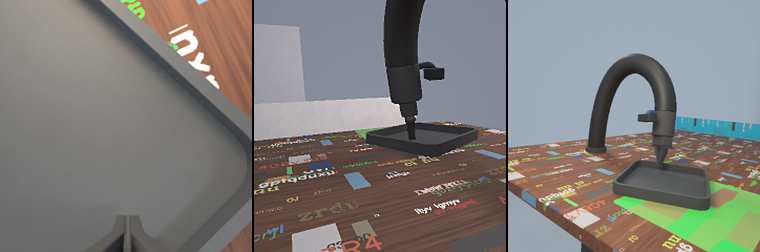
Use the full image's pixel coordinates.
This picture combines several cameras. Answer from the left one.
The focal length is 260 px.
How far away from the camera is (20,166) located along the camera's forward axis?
16.9 cm

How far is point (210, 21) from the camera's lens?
159 mm

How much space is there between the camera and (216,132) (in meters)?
0.151

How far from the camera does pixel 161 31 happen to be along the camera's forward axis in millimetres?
163

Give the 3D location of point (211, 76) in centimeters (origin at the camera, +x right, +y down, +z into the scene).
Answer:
(5.3, -3.1, 15.7)

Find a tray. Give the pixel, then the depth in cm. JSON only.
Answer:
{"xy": [62, 130], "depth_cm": 16.6}

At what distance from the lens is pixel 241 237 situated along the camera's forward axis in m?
0.149

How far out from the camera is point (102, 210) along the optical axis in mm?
159

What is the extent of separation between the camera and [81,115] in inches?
6.48

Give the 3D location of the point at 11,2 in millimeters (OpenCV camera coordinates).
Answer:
(-77, -83, 177)

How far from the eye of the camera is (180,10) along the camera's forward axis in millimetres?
162

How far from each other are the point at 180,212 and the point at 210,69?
0.088m
